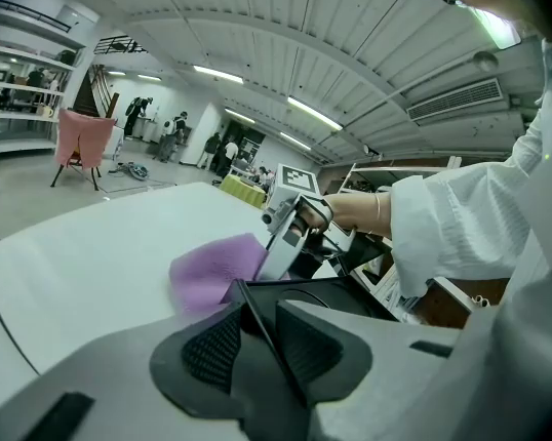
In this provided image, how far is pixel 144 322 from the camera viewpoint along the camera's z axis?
0.103 meters

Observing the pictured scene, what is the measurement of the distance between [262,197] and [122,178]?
2214mm

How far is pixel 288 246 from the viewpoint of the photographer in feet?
0.577

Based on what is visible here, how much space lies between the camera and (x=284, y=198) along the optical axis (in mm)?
219

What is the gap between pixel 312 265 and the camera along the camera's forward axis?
0.762ft

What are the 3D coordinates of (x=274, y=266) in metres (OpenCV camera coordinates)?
(-0.001, 0.052, 0.170)

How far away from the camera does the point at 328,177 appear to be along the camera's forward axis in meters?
4.717

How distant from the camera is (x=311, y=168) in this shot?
4.864 meters

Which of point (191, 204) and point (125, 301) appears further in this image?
point (191, 204)

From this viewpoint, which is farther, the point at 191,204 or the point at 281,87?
the point at 281,87

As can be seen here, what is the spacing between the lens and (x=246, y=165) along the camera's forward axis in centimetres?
399.8

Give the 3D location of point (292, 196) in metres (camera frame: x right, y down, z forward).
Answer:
(0.024, -0.033, 0.214)

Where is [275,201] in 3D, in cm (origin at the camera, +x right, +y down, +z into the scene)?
(-0.1, -2.8, 22.8)

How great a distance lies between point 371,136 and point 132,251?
4278 mm

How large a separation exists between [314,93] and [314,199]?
369.6 cm

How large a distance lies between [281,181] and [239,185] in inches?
70.71

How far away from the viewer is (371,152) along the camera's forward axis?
2517 mm

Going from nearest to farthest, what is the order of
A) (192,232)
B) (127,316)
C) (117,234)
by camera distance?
(127,316) < (117,234) < (192,232)

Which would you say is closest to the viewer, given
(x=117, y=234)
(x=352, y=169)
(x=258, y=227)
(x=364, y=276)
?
(x=117, y=234)

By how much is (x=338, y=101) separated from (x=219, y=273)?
3.654m

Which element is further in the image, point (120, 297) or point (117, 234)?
point (117, 234)

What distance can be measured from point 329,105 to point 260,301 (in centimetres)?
391.6

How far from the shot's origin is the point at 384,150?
327.2cm
